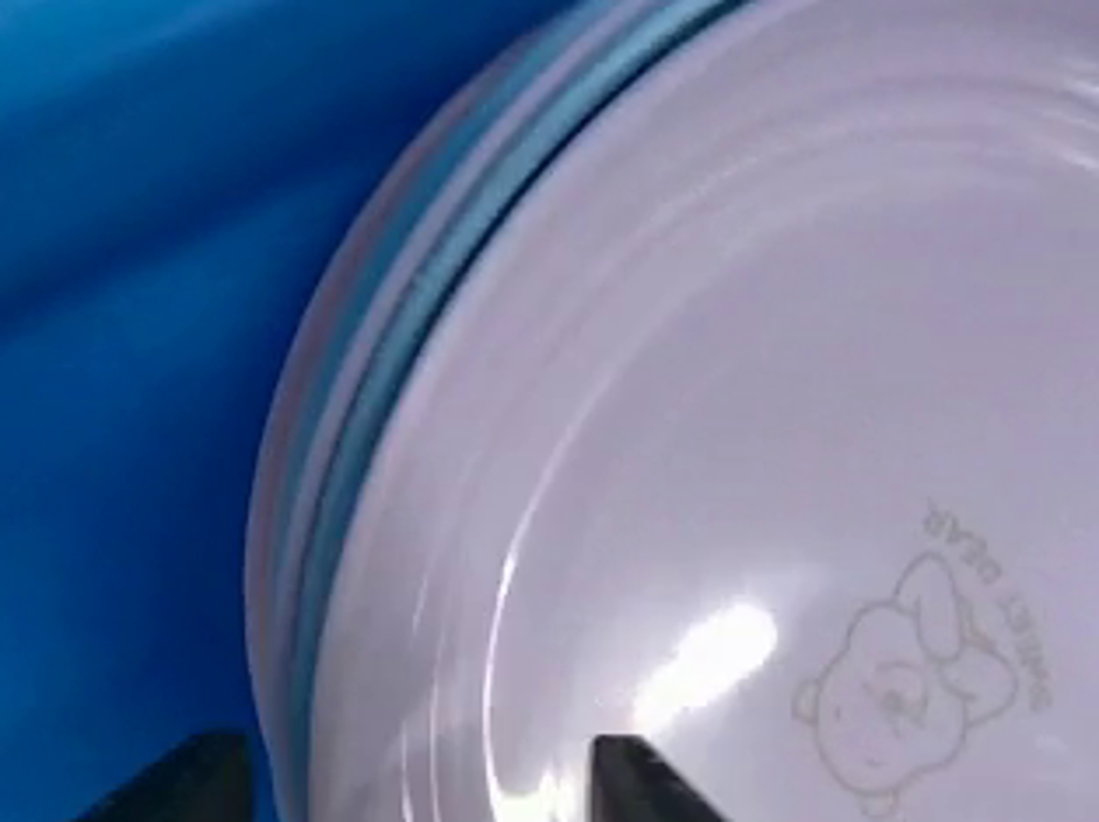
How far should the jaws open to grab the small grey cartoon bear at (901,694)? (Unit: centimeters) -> To fit around the small grey cartoon bear at (901,694), the fingers should spread 3.1 centimeters.
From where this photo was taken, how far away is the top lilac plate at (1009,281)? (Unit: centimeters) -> The z-distance from the camera to the top lilac plate at (1009,281) is 19.6 centimeters.
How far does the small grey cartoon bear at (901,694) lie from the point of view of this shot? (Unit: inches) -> In camera coordinates, the small grey cartoon bear at (901,694) has a depth of 8.3 inches.
